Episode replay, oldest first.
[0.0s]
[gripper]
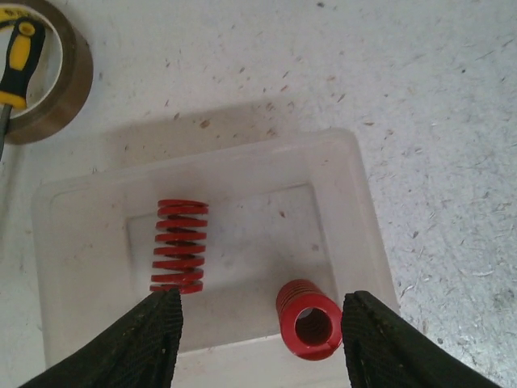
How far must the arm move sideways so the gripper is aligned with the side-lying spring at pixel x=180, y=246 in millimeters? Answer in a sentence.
Taken left-right from the claw, the side-lying spring at pixel x=180, y=246 is located 47 millimetres to the left.
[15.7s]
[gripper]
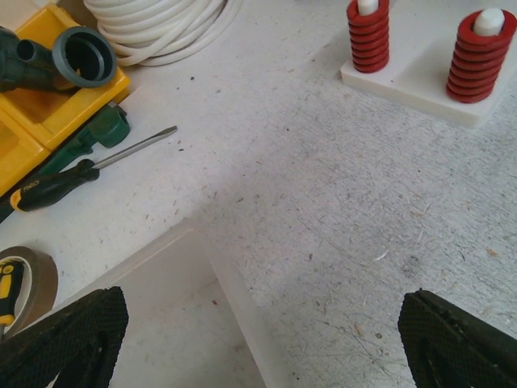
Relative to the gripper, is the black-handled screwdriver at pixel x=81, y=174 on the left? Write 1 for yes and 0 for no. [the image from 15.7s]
1
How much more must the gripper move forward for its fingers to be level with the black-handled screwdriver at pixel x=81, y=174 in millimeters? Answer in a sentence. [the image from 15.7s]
Looking down the gripper's axis, the fingertips are behind the black-handled screwdriver at pixel x=81, y=174 by 232 millimetres.
